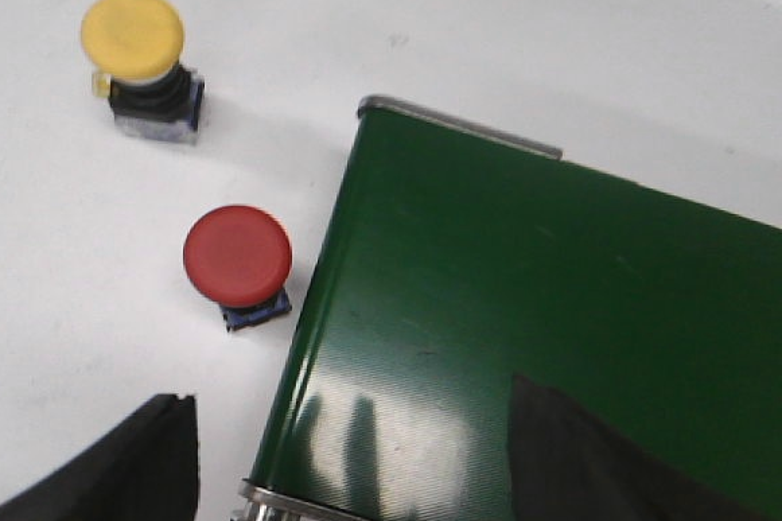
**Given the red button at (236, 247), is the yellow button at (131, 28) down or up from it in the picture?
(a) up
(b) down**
(a) up

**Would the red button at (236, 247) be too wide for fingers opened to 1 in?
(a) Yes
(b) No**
(a) Yes

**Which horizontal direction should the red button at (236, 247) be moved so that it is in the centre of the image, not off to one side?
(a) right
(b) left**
(a) right

